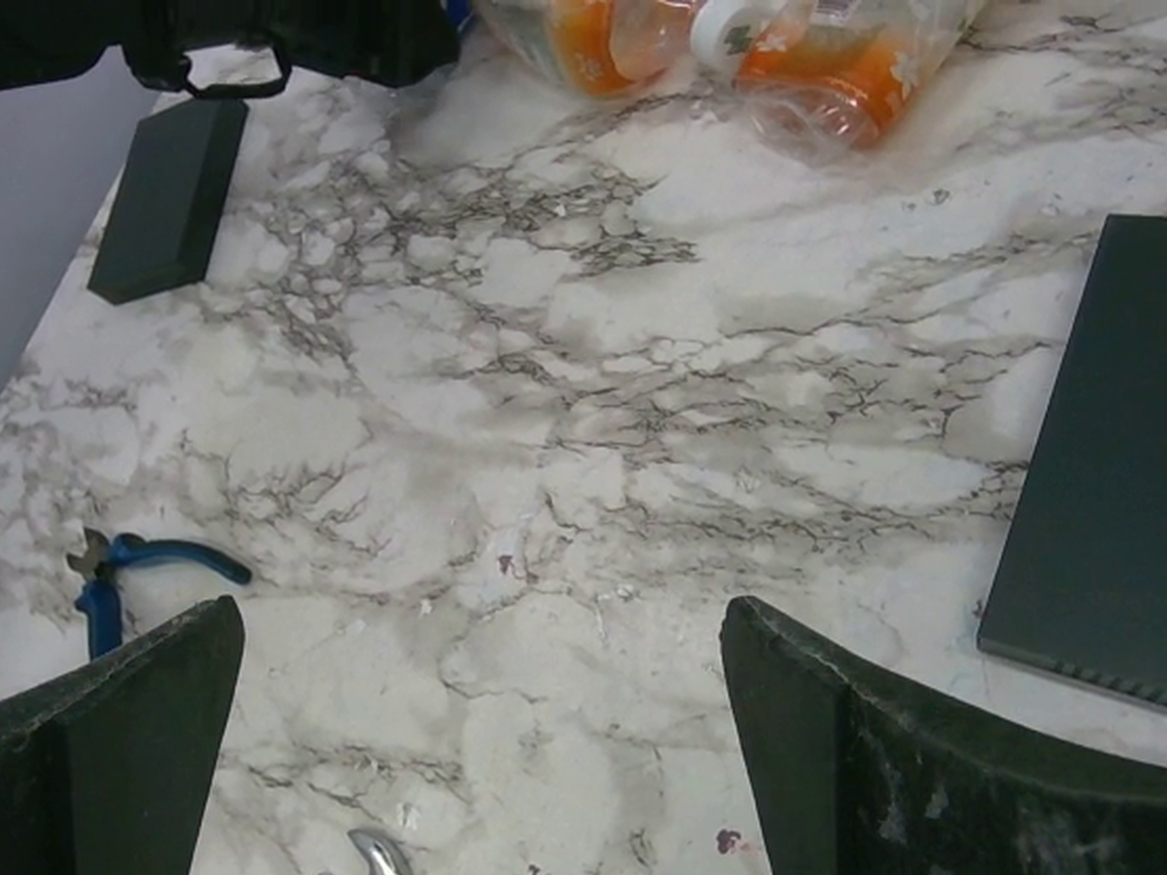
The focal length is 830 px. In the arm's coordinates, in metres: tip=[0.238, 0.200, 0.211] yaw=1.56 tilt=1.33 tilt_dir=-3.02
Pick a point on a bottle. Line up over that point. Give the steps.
Bottle: at (832, 74)
Where the gripper would land: (742, 755)
Offset right in the picture ~ 0.084 m
Offset up in the picture ~ 0.266 m
Picture right, in the arm's axes = (cos(yaw), sin(yaw)) = (cos(1.56), sin(1.56)) = (0.011, 1.000)
Picture up, in the arm's axes = (-sin(yaw), cos(yaw)) = (-1.000, 0.011)
Move = offset right * picture right + offset up * picture up = 0.084 * (0.011, 1.000) + 0.266 * (-1.000, 0.011) = (-0.265, 0.087) m
Target = tip + move = (0.238, 0.200) + (-0.265, 0.087) = (-0.027, 0.287) m
Distance to move = sqrt((-0.265)**2 + 0.087**2) = 0.279 m
Lined up before the move (within 0.02 m)? 0.279 >= 0.02, so no
